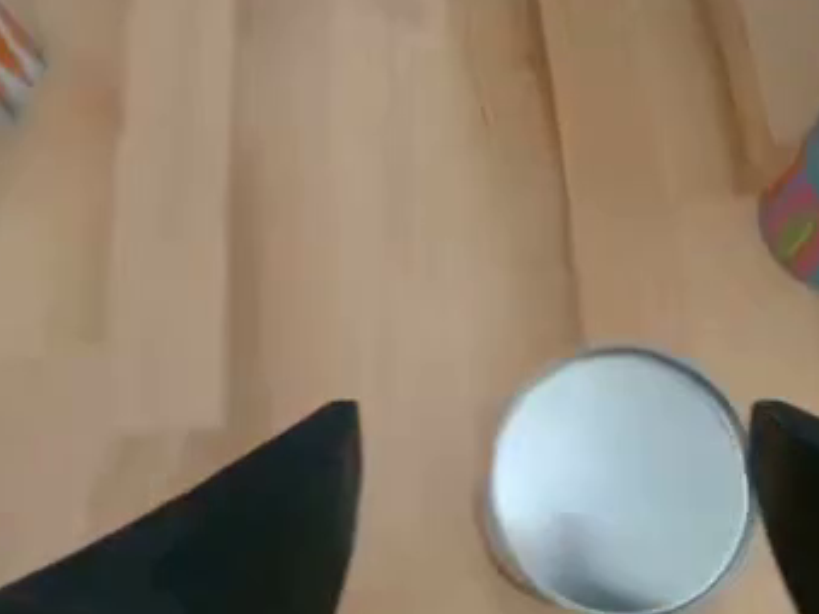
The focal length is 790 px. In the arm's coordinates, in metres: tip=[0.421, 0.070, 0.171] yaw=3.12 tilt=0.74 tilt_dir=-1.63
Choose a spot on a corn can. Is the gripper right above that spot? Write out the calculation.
Corn can: pixel (619, 482)
Where the gripper would land: (520, 506)
Offset right in the image ~ 0.024 m
Offset up in the image ~ 0.007 m
Image right, in the arm's axes = (cos(yaw), sin(yaw)) = (cos(3.12), sin(3.12)) = (-1.000, 0.022)
Image up, in the arm's axes = (-sin(yaw), cos(yaw)) = (-0.022, -1.000)
Move = offset right * image right + offset up * image up = 0.024 * (-1.000, 0.022) + 0.007 * (-0.022, -1.000) = (-0.024, -0.006) m
Target = tip + move = (0.421, 0.070) + (-0.024, -0.006) = (0.397, 0.064) m
Length of the move = sqrt((-0.024)**2 + (-0.006)**2) = 0.025 m
Lined up (within 0.02 m)? 0.025 >= 0.02, so no
